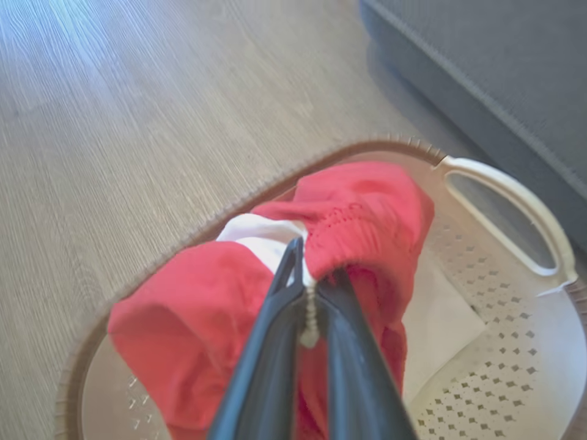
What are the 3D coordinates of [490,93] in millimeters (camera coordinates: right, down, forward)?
(179, -116, 251)

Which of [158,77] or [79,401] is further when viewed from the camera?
[158,77]

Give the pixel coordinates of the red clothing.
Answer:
[359, 208]

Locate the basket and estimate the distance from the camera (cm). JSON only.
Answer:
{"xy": [512, 379], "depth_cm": 20.6}

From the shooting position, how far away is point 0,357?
0.306 metres

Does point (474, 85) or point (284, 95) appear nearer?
point (474, 85)

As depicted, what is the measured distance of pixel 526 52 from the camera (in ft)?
0.693

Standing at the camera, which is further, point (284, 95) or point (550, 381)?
point (284, 95)

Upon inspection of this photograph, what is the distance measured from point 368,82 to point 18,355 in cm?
52.2

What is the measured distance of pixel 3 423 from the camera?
28.4 centimetres

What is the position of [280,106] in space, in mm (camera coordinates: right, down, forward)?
(-19, -159, 413)

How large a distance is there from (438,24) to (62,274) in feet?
1.509

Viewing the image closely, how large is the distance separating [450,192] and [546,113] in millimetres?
107

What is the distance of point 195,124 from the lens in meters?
0.405

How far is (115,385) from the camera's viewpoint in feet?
0.568

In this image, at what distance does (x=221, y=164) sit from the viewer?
1.249ft

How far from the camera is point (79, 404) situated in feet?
0.514

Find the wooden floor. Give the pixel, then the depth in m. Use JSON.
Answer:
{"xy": [84, 122], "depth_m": 0.410}

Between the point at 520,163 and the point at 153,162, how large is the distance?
0.411 meters

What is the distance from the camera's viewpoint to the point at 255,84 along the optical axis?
42.9cm
